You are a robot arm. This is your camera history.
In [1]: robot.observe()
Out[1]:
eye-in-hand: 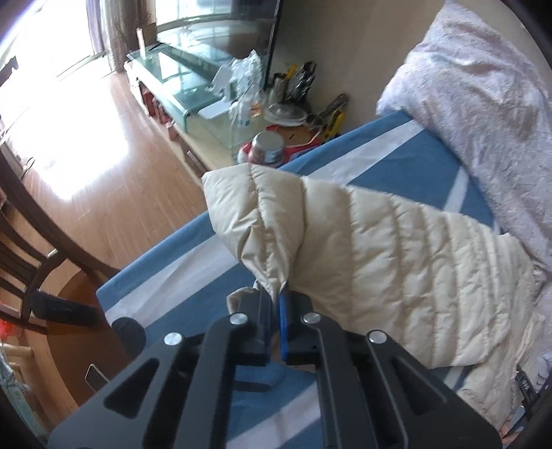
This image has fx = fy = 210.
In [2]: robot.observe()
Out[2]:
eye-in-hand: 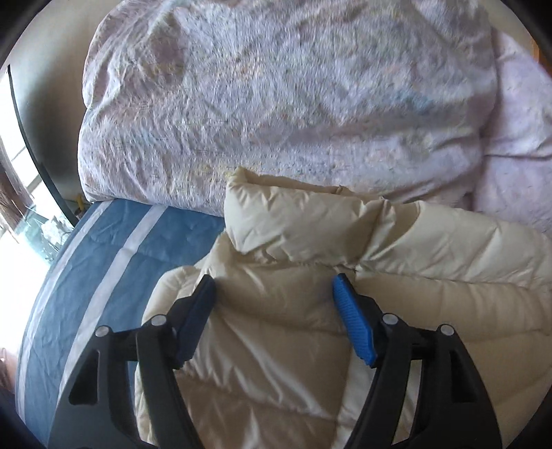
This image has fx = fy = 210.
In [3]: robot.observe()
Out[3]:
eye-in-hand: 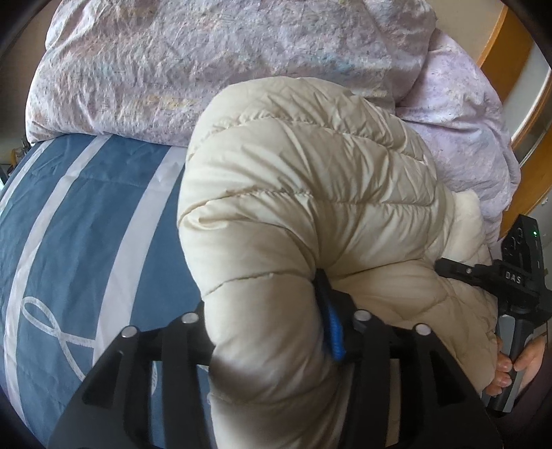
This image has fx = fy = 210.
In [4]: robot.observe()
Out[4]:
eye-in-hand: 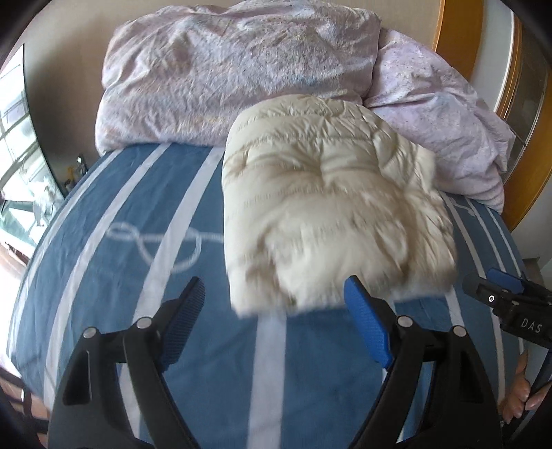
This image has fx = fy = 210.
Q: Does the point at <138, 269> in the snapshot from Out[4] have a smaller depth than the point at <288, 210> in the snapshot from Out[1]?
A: No
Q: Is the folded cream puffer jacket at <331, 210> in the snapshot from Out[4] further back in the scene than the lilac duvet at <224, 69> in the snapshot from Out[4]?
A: No
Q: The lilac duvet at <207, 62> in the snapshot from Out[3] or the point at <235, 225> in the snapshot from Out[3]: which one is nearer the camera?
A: point at <235, 225> in the snapshot from Out[3]
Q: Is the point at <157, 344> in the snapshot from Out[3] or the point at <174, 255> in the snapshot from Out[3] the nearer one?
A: point at <157, 344> in the snapshot from Out[3]
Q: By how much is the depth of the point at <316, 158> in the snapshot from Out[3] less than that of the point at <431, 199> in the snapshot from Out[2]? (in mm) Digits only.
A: 72
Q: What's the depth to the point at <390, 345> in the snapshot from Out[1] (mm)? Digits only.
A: 59
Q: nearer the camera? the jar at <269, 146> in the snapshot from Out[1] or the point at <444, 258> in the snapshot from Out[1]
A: point at <444, 258> in the snapshot from Out[1]
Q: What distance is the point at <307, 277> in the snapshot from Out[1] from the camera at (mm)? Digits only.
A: 140
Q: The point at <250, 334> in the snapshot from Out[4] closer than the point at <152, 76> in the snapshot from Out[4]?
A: Yes
